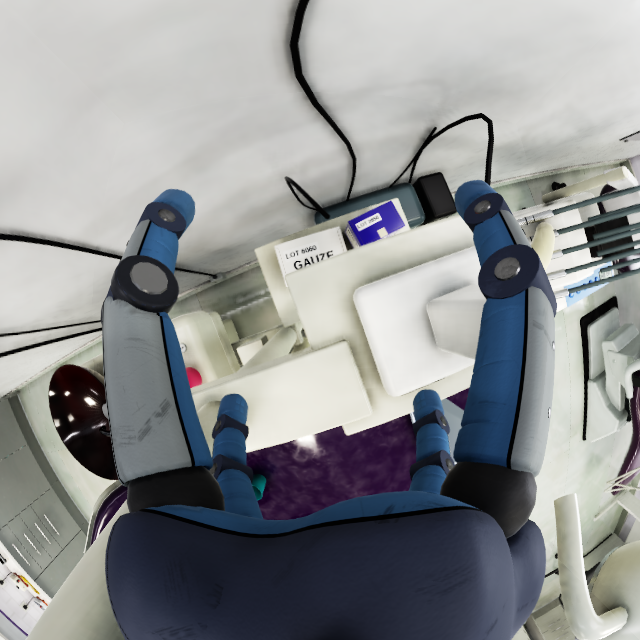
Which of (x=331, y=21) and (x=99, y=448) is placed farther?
(x=99, y=448)

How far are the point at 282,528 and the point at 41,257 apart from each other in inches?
19.16

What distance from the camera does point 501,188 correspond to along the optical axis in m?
1.17

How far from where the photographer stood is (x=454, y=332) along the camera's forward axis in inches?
6.76

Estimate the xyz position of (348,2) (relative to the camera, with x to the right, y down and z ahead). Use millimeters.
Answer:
(21, -236, 121)

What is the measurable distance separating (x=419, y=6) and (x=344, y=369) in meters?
0.32

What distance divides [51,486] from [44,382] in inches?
37.80

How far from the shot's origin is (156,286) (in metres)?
0.06

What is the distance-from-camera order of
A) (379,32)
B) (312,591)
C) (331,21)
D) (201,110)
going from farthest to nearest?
(201,110) → (379,32) → (331,21) → (312,591)

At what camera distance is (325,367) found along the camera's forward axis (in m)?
0.23

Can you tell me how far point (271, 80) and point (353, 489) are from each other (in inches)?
38.58

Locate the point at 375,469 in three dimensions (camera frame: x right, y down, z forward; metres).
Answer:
(0.172, 0.463, 0.807)

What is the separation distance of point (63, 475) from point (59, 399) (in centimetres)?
212.4

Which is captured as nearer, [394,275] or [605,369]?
[394,275]

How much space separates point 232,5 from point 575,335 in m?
1.97

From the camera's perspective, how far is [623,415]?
980mm

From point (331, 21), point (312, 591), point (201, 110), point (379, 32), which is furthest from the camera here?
point (201, 110)

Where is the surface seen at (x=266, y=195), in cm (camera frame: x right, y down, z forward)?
(-10.0, -23.3, 50.4)

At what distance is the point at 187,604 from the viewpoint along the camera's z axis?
0.02m

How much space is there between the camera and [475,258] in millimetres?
197

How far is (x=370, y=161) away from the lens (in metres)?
0.50

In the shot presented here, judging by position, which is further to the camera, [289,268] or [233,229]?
[233,229]

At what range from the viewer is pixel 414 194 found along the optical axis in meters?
0.71
